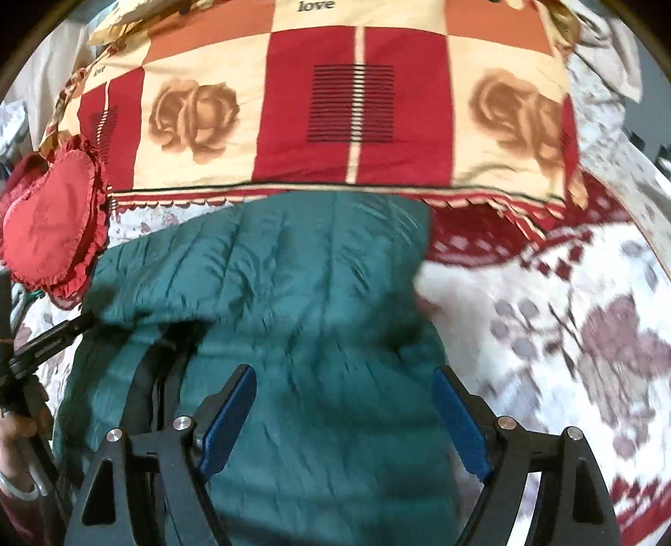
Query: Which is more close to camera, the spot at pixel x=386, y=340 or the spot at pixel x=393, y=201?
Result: spot at pixel x=386, y=340
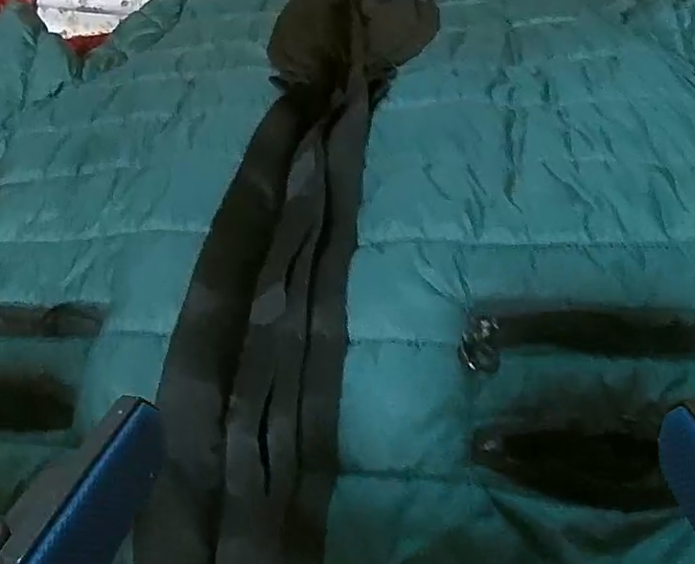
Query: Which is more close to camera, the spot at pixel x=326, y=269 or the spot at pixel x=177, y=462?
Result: spot at pixel x=177, y=462
